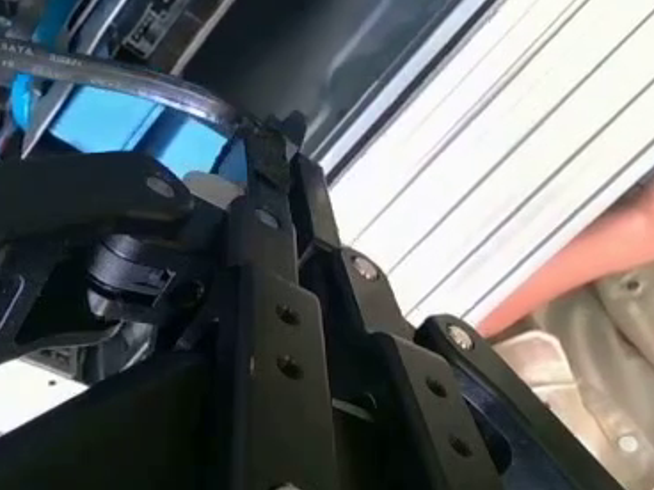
**Question:** Along the viewing direction, how far away is the spot at pixel 132,295 (cm)?
**Answer:** 10.5 centimeters.

**Question:** What distance is the spot at pixel 2,245 from the camera at (cm)?
**Answer:** 8.0 centimeters.

**Question:** Kindly provide the distance between the spot at pixel 336,292 and the spot at pixel 384,455. [cm]
**Answer:** 3.6 centimeters.

**Question:** For the spot at pixel 336,292 and the spot at pixel 247,460, how much farther from the camera is the first (cm)?
**Answer:** 5.2 centimeters.

